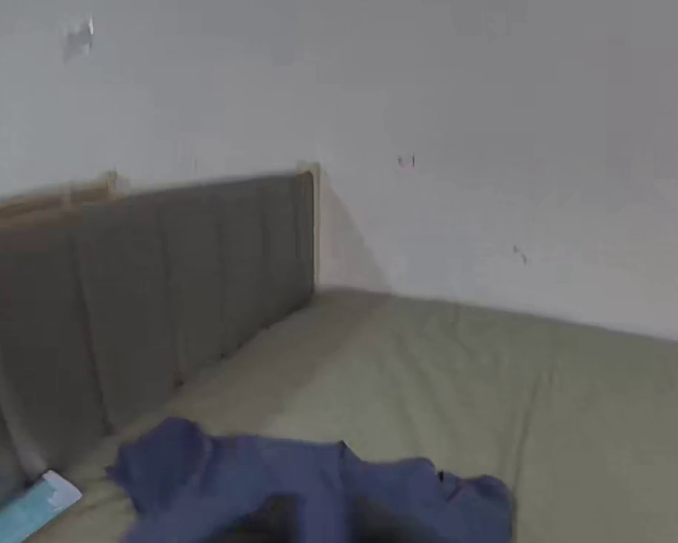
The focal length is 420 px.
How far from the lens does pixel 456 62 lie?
1.03 metres

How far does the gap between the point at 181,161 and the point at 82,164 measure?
590mm

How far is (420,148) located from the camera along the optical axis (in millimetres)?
1123

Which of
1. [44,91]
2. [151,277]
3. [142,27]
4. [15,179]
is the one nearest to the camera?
[151,277]

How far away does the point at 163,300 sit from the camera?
0.65 m

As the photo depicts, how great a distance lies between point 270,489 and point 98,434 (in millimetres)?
282

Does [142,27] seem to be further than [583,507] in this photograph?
Yes

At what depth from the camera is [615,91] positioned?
892 mm

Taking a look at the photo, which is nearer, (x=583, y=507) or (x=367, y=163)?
(x=583, y=507)

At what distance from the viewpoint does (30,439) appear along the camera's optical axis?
41.1 cm

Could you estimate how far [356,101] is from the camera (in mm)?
1151

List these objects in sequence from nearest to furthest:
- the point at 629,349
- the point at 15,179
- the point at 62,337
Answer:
the point at 62,337 → the point at 629,349 → the point at 15,179

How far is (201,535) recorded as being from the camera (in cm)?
38.0

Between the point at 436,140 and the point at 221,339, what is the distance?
0.76m

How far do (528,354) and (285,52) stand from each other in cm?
106.8

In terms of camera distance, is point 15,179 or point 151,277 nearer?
point 151,277

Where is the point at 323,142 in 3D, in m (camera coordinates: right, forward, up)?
(-0.042, 1.214, 0.381)

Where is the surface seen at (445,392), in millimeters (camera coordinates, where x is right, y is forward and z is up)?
(190, 708, -209)

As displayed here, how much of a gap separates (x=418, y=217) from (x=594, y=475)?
82.9 cm

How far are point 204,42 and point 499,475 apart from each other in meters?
1.46

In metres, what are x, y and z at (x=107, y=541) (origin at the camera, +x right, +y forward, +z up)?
(-0.260, 0.358, -0.295)

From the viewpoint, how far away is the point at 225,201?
2.601 feet

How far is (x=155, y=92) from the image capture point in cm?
137.0
